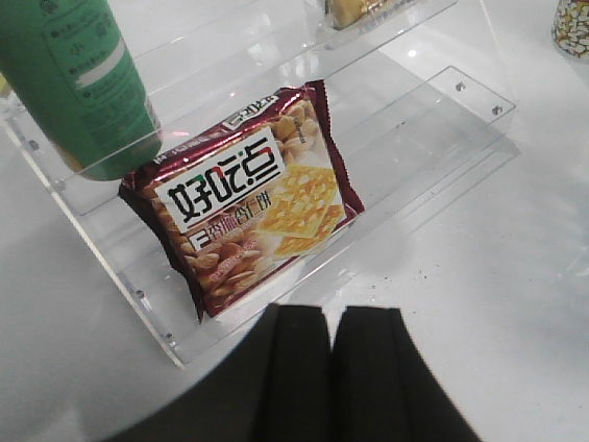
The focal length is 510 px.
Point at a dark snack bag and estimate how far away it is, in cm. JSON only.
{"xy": [248, 197], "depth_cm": 33.1}
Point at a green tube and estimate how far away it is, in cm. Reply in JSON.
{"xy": [66, 62], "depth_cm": 26.1}
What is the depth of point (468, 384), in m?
0.345
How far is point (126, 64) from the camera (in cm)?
29.4
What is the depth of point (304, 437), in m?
0.075
